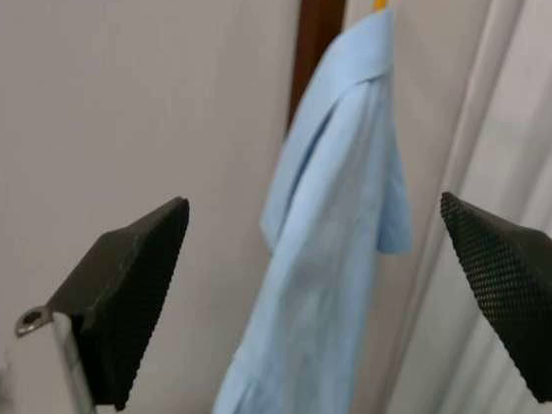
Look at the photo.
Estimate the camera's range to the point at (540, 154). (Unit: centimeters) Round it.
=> About 49 cm from the camera.
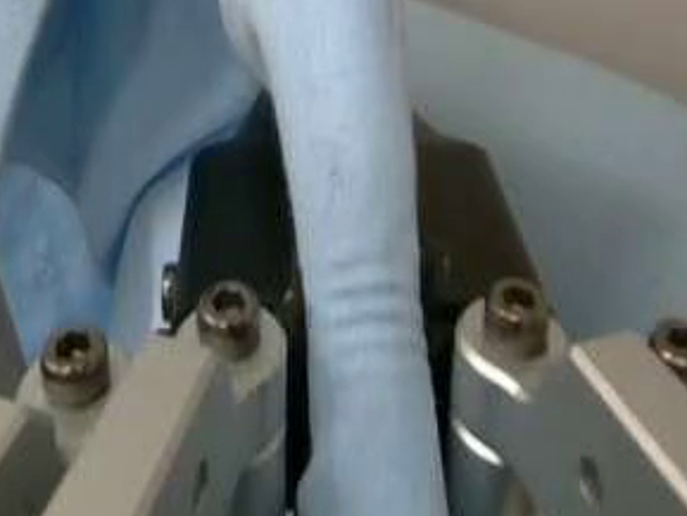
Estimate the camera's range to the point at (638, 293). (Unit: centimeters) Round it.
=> About 67 cm from the camera.
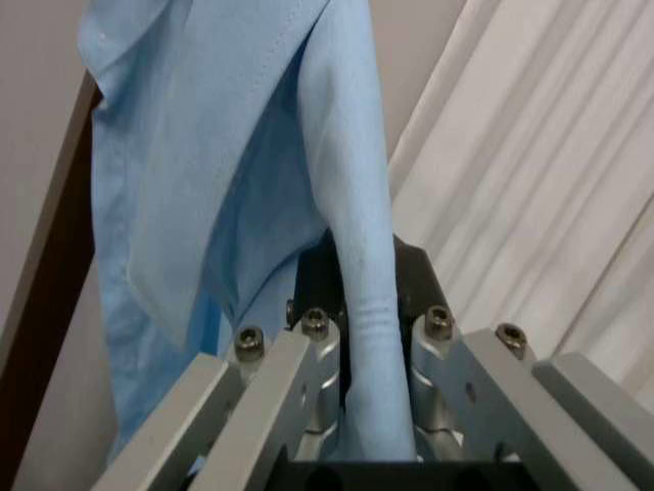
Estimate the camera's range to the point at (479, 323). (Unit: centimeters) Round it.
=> About 42 cm from the camera.
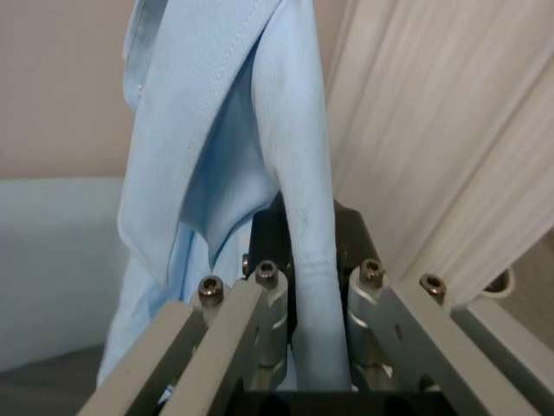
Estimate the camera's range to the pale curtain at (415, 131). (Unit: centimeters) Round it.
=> About 55 cm from the camera.
